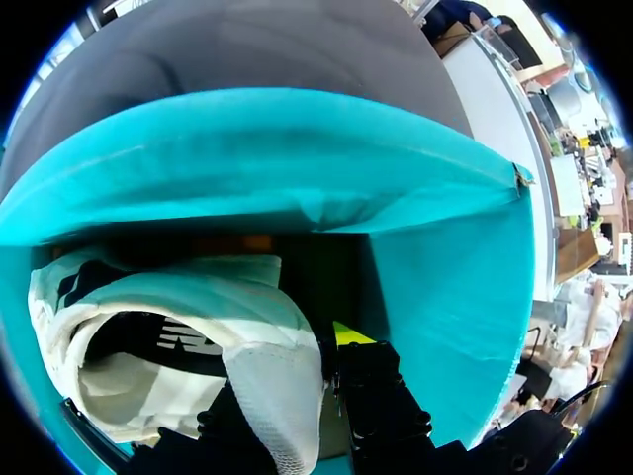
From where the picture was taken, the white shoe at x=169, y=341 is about 3.8 in away.
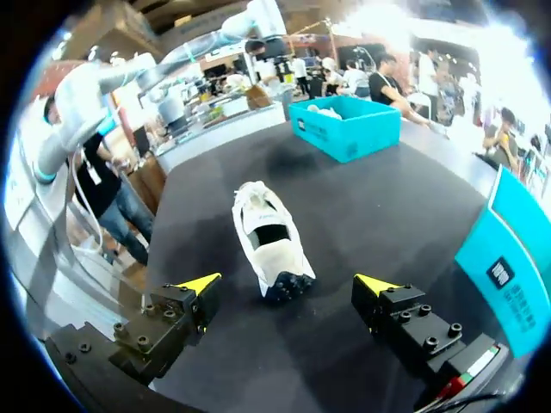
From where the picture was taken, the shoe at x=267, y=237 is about 11.5 in away.
